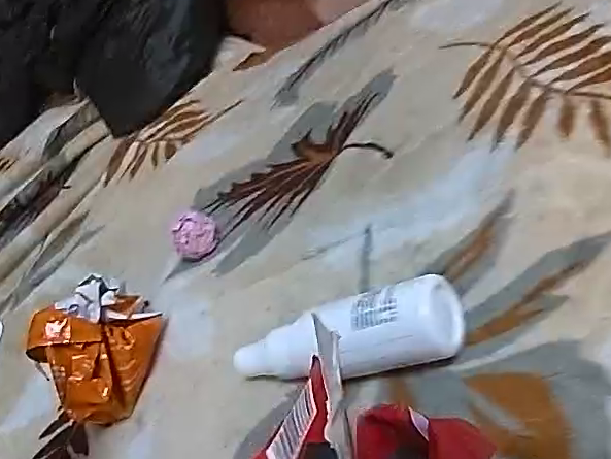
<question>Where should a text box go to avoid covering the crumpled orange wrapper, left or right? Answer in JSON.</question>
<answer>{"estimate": "right"}</answer>
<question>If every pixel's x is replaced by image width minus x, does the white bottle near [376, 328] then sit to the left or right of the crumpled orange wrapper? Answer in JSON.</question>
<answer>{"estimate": "left"}</answer>
